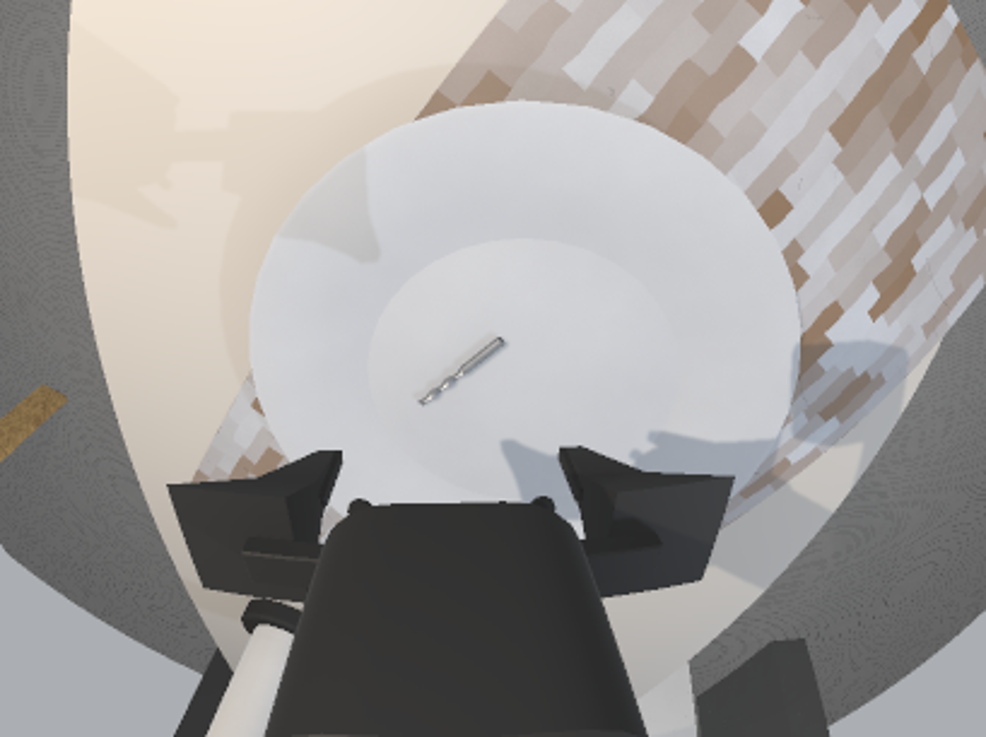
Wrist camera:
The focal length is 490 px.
From the fingertips, the distance to the drill bit comes to 3 inches.
The approach depth from the fingertips to the point at 251,665 is about 4 inches.
The three-part move needed to put the fingertips on the point at 688,13 is 3 inches to the right, 6 inches up and 1 inch forward.
The lateral and vertical move bringing the gripper in line with the plate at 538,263 is 1 inch to the right and 2 inches up.
Laterally, the point at 251,665 lies away from the gripper tips by 7 inches to the left.
